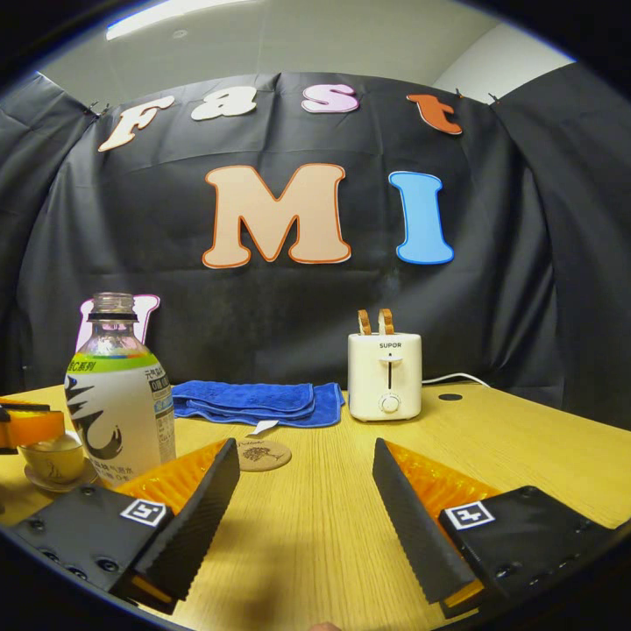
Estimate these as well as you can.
will need to grip the white toaster at column 386, row 376, how wide is it
No need to be exact.
About 13 centimeters, judging by the image.
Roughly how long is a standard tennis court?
A standard tennis court is about 23.8 meters (78 feet) long.
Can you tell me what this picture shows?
A robot gripper reaches over a wooden table holding a bottle, a cup, a blue towel, a coaster and a white toaster with bread in it, in front of a black curtain decorated with colorful letters.
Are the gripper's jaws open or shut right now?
The gripper's jaws are open.
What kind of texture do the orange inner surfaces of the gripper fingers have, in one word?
Ridged
